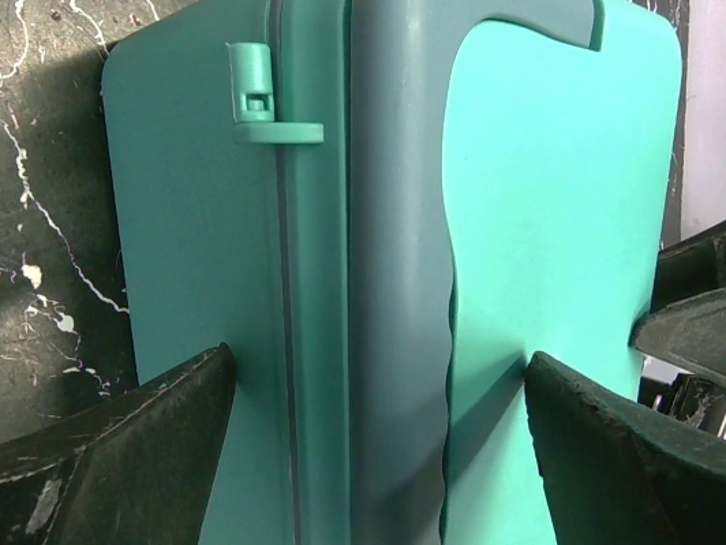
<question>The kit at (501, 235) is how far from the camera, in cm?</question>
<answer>12.4</answer>
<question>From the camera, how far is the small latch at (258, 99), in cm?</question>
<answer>11.1</answer>
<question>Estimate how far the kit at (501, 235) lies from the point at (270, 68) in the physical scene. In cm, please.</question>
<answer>6.2</answer>
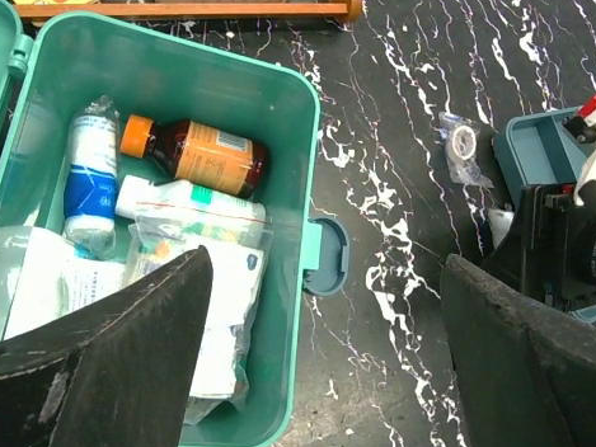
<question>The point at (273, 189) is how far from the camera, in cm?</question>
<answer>35.2</answer>
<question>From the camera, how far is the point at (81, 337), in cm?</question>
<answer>8.7</answer>
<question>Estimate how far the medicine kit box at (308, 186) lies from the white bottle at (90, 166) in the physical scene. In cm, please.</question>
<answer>14.9</answer>
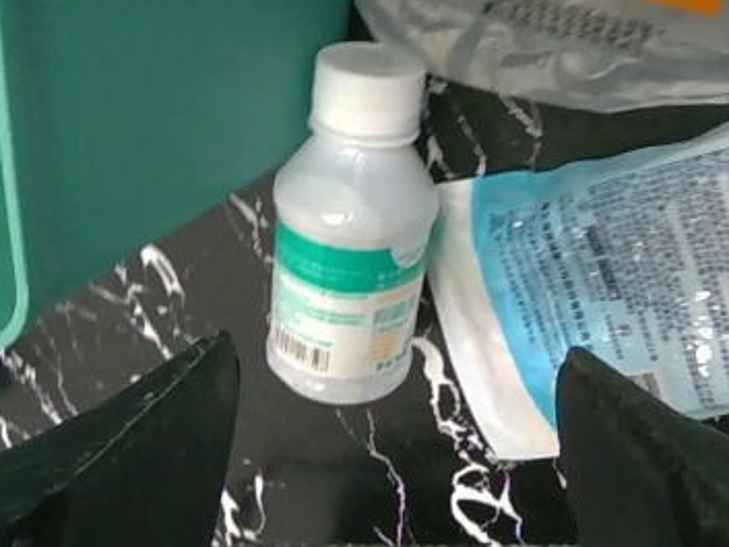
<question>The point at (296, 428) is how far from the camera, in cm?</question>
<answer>32.1</answer>
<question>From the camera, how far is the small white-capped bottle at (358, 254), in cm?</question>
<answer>21.5</answer>
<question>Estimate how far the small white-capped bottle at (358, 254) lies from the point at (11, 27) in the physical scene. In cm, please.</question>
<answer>10.8</answer>
